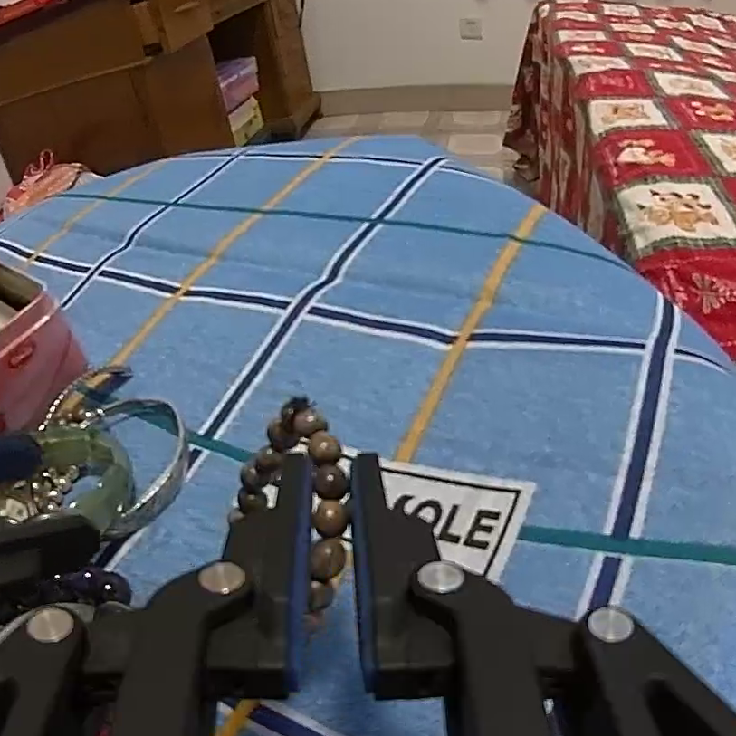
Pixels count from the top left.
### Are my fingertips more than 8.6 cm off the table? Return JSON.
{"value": false}

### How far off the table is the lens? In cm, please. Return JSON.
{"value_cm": 14.9}

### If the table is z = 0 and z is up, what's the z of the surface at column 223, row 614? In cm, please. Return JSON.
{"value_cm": 7.8}

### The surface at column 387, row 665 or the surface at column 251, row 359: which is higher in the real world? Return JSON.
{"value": "surface at column 387, row 665"}

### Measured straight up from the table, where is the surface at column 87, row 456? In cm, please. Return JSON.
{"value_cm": 1.6}

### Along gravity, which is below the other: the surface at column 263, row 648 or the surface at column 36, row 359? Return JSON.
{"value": "surface at column 36, row 359"}

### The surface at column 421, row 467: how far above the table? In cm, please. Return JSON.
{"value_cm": 0.0}

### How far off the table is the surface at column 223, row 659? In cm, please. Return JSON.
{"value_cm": 7.9}

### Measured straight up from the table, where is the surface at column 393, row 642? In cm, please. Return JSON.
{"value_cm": 7.2}

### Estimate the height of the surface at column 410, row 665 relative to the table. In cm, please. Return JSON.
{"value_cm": 7.2}

